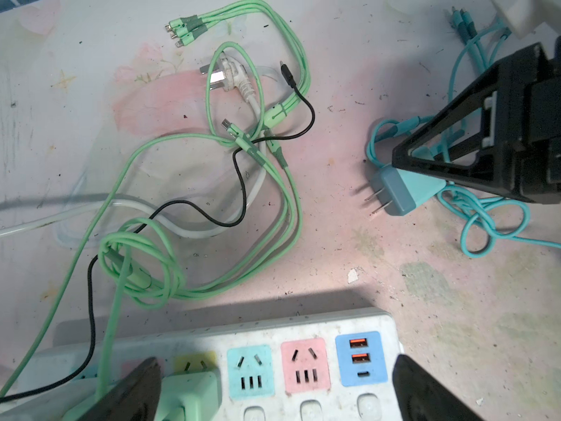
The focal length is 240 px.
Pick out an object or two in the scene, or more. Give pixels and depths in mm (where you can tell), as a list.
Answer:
- teal plug (403, 191): 202 mm
- black cable (287, 74)
- white plug (229, 78): 242 mm

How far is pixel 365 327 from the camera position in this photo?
0.17m

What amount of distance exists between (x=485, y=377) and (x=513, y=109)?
19.7 cm

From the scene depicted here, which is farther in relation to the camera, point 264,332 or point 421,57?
point 421,57

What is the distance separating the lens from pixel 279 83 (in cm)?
26.4

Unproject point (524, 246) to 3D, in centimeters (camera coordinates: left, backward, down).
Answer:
(-22.1, -21.7, 3.1)

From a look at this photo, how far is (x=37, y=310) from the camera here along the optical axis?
214 mm

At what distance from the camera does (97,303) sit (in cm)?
21.4

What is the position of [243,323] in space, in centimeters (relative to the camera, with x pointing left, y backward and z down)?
(3.2, -19.4, 9.1)

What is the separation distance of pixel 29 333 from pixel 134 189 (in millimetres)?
158

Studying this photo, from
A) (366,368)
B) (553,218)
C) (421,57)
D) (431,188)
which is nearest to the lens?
(366,368)

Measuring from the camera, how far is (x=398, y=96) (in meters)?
0.26

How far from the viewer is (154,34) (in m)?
0.28

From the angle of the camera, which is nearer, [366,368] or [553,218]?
[366,368]

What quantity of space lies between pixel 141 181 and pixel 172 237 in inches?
2.59

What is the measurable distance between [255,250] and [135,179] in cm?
14.4

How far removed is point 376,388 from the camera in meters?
0.17

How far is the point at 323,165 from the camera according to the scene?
0.24 metres
